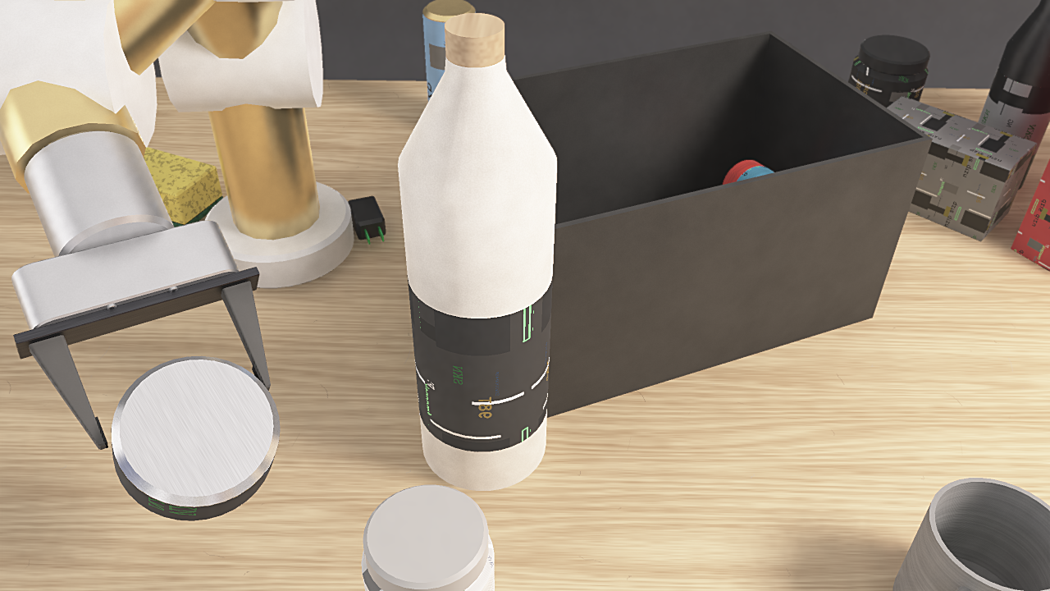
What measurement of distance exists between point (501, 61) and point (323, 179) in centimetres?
49.5

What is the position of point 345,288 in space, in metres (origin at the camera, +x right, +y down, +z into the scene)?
(-0.154, -0.006, 0.788)

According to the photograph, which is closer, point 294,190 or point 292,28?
point 292,28

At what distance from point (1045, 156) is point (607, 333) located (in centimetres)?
61.7

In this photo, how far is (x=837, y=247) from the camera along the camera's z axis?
691mm

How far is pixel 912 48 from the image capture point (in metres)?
0.949

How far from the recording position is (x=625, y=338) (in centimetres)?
65.7

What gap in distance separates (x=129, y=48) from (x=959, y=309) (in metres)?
0.668

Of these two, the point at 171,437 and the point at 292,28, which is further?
the point at 292,28

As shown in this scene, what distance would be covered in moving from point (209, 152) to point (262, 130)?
0.890 feet

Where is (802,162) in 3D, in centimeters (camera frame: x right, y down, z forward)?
(24.1, -11.5, 79.7)

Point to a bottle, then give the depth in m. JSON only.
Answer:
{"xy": [480, 264], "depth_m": 0.500}

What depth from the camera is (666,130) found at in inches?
32.08

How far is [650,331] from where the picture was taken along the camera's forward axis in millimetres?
663

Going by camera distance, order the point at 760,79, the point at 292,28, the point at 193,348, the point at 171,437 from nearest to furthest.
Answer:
the point at 171,437, the point at 292,28, the point at 193,348, the point at 760,79

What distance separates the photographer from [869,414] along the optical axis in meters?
0.683

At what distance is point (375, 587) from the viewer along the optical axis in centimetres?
41.6

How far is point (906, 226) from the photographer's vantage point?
2.854 feet

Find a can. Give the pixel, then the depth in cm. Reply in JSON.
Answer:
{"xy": [194, 437], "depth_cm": 48.4}
